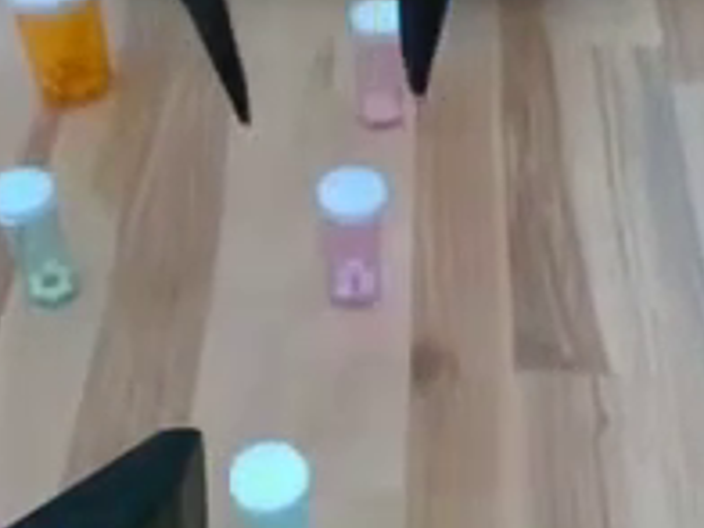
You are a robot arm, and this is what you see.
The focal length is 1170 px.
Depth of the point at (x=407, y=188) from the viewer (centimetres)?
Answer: 55.6 centimetres
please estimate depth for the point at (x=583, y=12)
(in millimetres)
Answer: 641 millimetres
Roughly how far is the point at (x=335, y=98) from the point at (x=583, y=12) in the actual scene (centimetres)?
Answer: 15.2 centimetres
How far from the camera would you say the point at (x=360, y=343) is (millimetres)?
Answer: 495 millimetres
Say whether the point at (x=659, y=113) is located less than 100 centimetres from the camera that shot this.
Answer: Yes
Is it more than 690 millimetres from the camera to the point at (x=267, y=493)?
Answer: No
